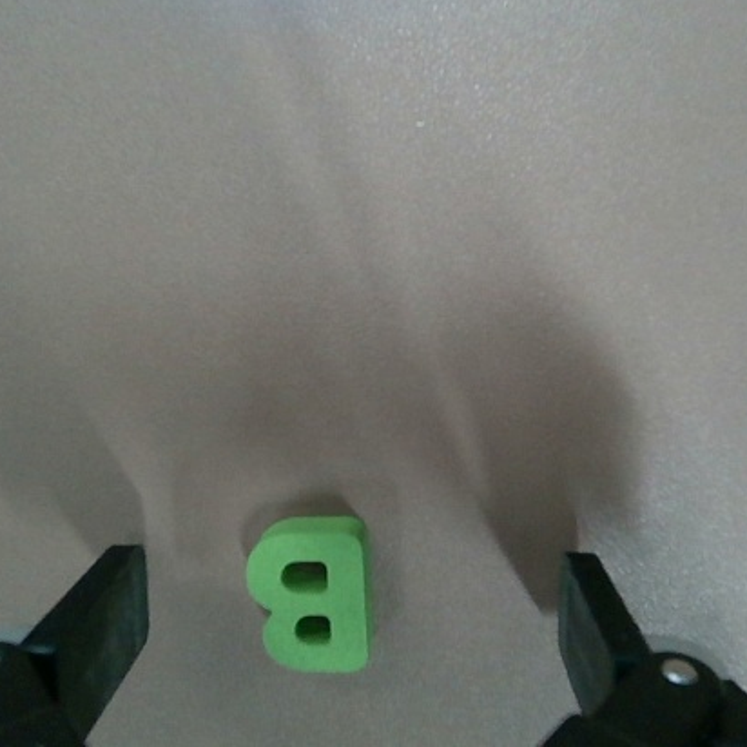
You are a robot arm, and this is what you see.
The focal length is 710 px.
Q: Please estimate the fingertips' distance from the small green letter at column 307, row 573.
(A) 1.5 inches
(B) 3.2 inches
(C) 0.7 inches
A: (C) 0.7 inches
